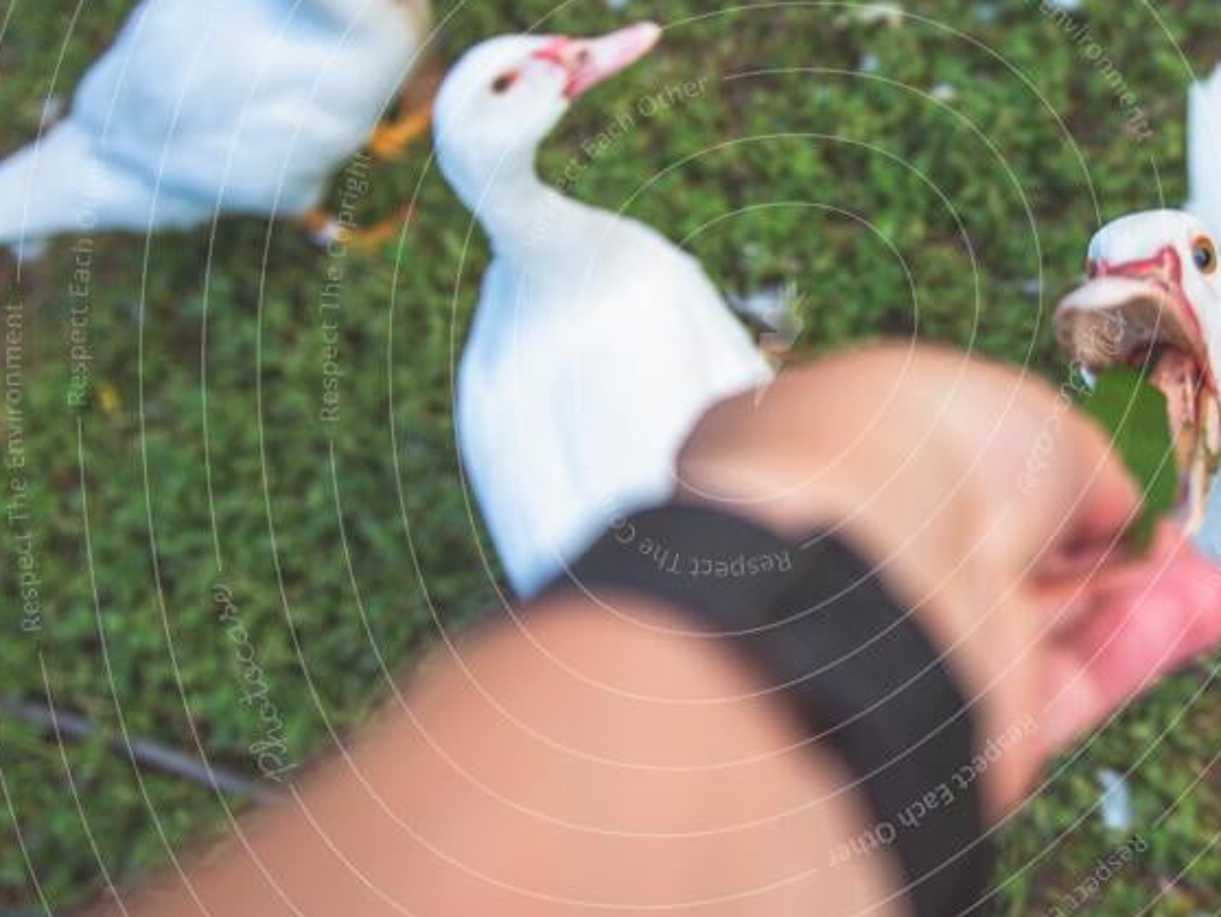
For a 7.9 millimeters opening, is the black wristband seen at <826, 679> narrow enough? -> No.
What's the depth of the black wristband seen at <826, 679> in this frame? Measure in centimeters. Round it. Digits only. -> 30
